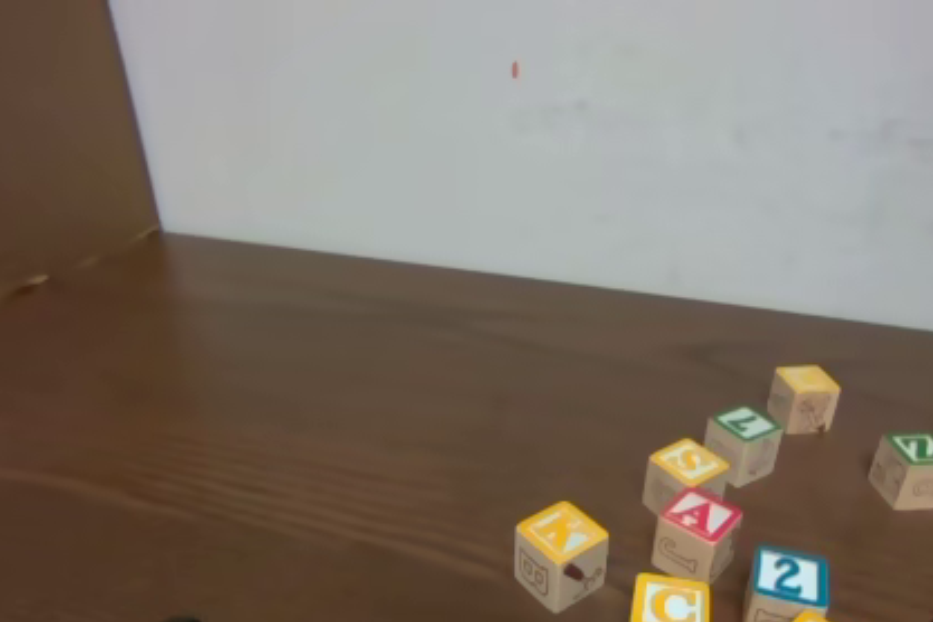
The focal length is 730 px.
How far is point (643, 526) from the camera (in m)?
0.36
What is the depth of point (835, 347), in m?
0.55
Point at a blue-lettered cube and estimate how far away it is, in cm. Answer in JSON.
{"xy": [788, 585], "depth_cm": 29.1}
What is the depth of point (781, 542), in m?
0.36
